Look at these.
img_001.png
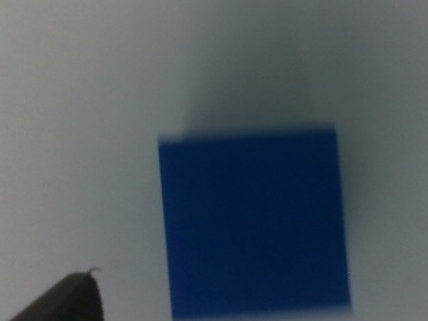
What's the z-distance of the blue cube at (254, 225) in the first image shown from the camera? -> 18.2 centimeters
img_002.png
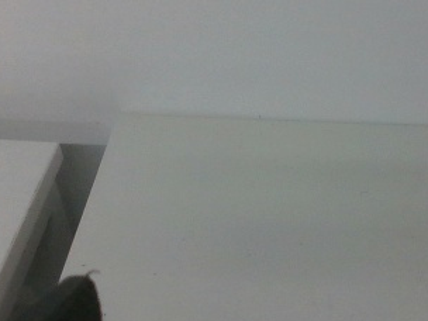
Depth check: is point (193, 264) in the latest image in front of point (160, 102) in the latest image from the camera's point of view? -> yes
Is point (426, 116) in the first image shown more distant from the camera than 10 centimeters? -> yes
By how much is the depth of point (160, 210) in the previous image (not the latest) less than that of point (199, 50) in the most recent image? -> 47.9 centimeters
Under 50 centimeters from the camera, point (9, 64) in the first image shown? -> yes
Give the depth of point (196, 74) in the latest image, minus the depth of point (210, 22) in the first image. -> 50.6 centimeters
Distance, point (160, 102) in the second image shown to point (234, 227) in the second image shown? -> 20.0 centimeters
